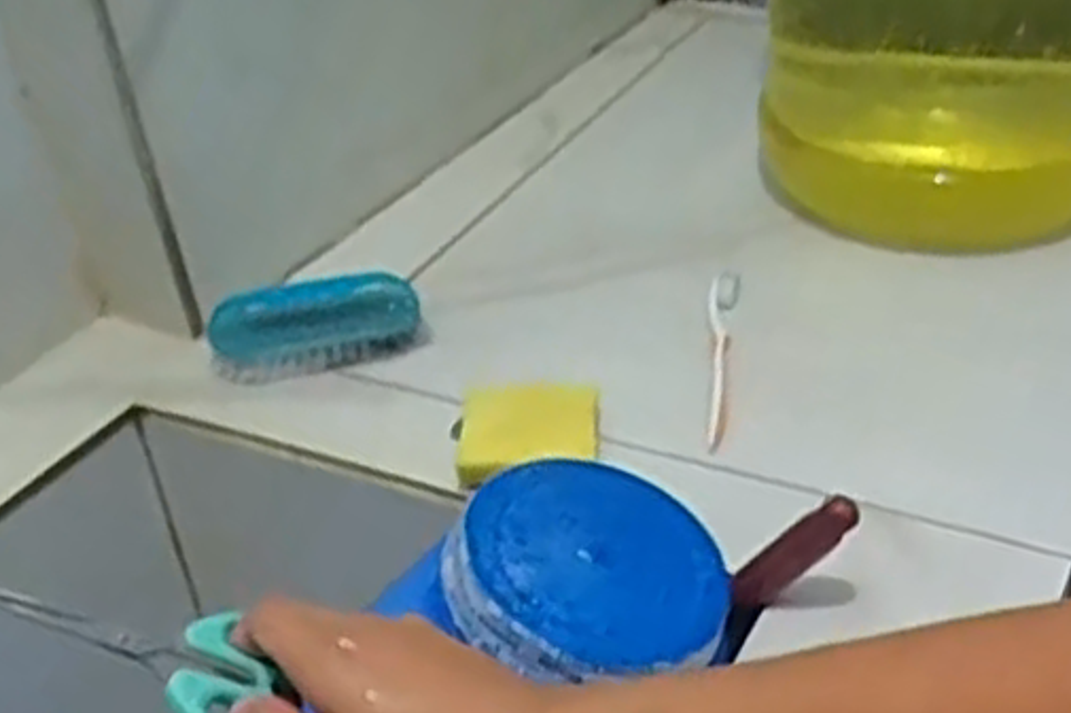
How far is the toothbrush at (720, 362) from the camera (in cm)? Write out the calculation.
Edge pixels: (729, 271), (708, 453)
Physical size across the line of sight ≈ 10.9 cm
Size in pixels = √((729 - 708)² + (453 - 271)²) = 183 px
Focal length ≈ 1370 px
Distance from the camera = focal length · physical size / size in pixels = 1370 · 10.9 / 183 = 81.6 cm
